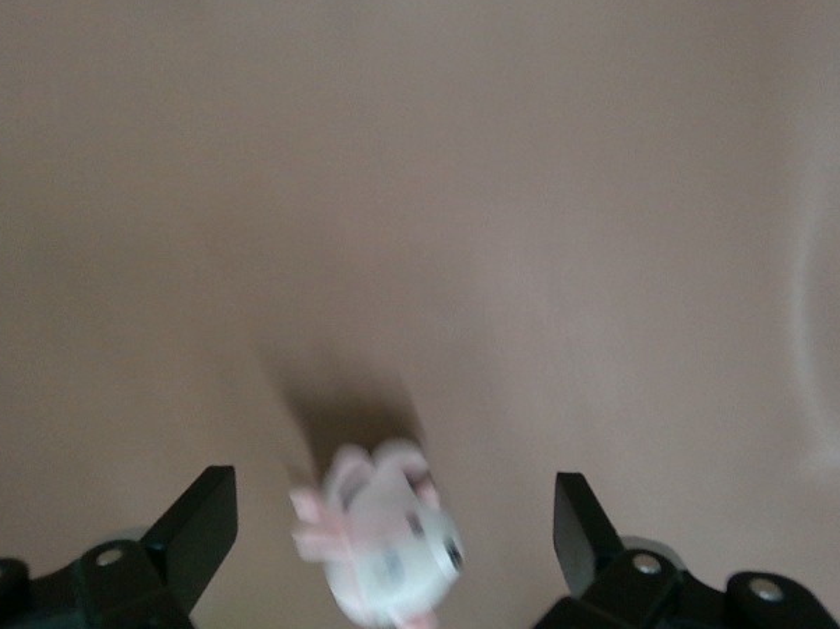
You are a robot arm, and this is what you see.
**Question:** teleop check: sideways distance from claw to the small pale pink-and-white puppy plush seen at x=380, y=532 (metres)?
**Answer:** Left by 0.03 m.

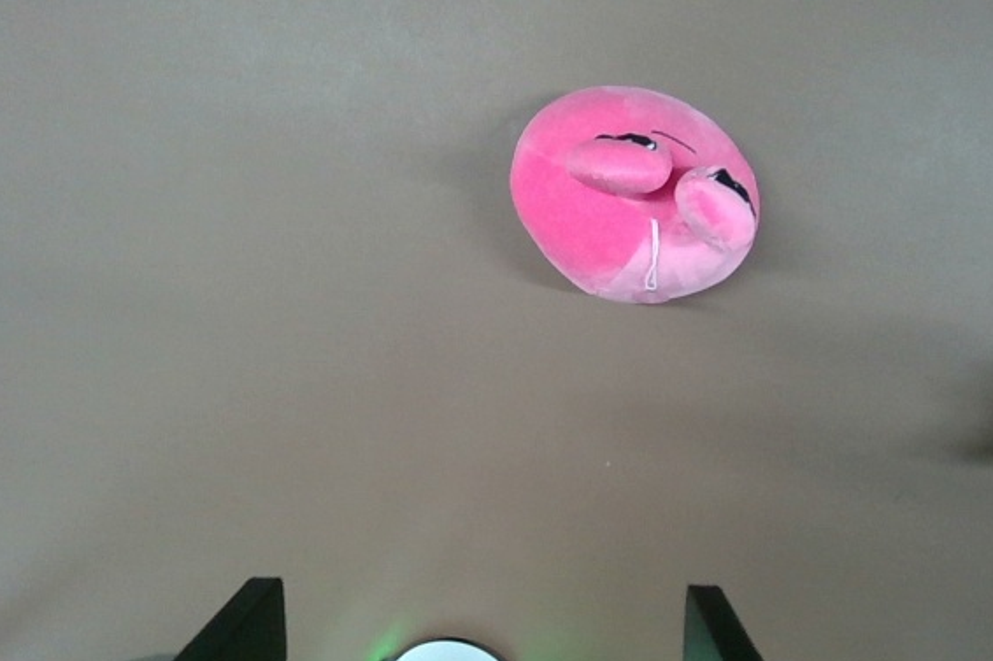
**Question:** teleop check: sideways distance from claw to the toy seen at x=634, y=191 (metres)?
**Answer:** Right by 0.07 m.

